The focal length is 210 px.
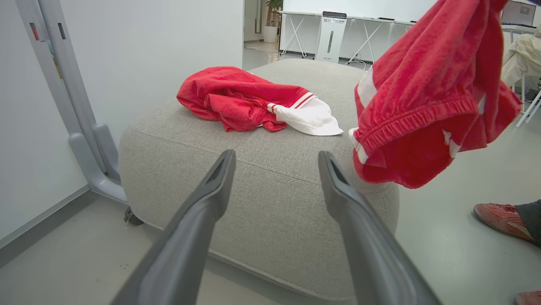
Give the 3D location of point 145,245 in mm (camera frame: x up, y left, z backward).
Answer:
(-255, 324, -526)

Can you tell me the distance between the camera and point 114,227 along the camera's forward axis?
0.562 meters

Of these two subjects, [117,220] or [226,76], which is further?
[117,220]

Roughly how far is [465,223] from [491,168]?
57.3 cm

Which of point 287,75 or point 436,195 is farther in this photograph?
point 436,195

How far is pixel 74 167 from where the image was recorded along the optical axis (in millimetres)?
544

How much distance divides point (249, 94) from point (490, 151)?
1.571 metres

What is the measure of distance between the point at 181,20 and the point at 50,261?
33.42 inches

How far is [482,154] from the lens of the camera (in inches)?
44.39

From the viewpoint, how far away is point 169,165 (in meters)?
0.358

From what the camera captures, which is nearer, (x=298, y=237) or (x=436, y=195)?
(x=298, y=237)

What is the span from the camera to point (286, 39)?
3483 millimetres

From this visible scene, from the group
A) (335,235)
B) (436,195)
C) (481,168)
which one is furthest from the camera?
(481,168)

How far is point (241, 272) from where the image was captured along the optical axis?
19.43 inches

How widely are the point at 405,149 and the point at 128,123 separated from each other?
2.518 feet

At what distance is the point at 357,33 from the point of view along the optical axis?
2933 millimetres

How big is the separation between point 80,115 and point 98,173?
0.170 m

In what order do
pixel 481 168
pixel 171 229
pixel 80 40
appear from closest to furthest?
pixel 171 229 < pixel 80 40 < pixel 481 168

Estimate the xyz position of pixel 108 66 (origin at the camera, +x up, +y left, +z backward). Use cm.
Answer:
(22.8, 46.0, -57.1)

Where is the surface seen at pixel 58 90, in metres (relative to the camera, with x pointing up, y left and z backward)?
(0.136, 0.510, -0.474)

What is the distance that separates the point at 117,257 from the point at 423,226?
2.942 ft

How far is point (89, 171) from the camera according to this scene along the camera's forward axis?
57.1 cm

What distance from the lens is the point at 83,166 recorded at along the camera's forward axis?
0.558m
